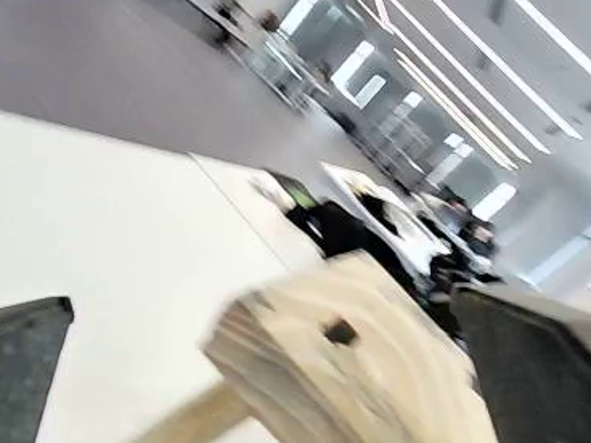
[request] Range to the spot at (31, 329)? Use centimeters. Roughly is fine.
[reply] 8 centimeters.
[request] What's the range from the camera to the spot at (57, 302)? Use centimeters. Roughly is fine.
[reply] 9 centimeters.
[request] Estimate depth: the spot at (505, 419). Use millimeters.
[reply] 84 millimeters.
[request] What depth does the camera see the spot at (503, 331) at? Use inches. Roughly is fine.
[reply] 3 inches.
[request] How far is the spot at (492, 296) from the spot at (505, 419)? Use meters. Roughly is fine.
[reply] 0.02 meters.
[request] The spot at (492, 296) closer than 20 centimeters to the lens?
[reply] Yes.
